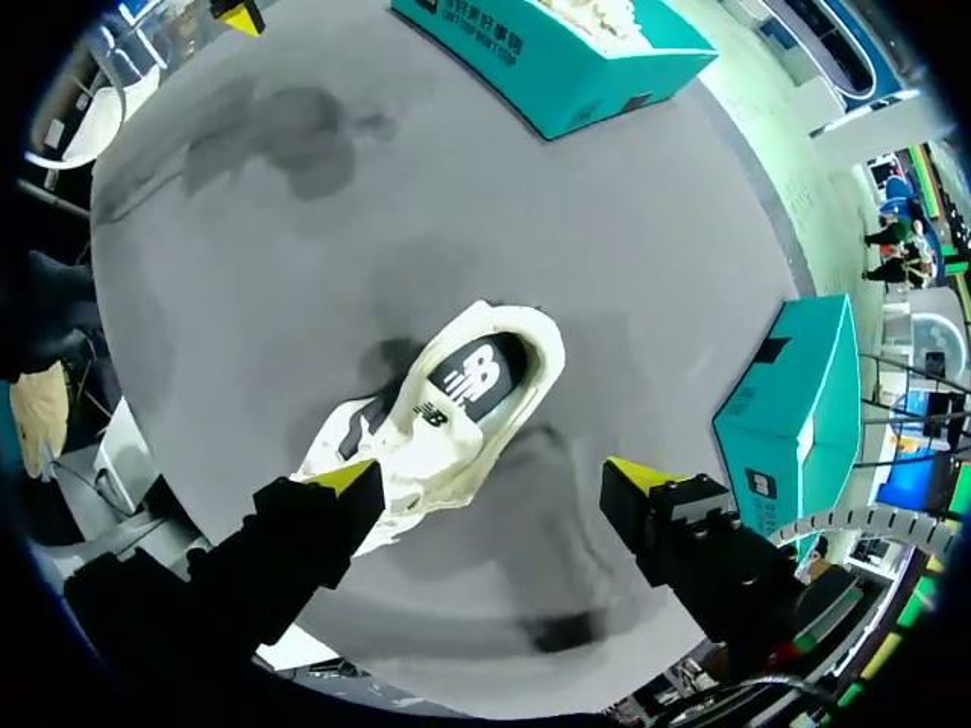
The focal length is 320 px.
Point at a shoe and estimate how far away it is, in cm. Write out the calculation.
Pixel: (442, 401)
Endpoints: (405, 376), (485, 481)
Apparent size = sqrt((485 - 405)^2 + (481 - 376)^2) = 132 px
Real size: about 8.3 cm
Distance from the camera = focal length * real size / apparent size = 320 * 8.3 / 132 = 20.1 cm
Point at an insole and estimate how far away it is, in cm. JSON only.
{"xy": [471, 373], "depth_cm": 24.9}
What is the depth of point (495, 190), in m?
0.293
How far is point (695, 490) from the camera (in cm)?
6.6
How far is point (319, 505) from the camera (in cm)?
6.6
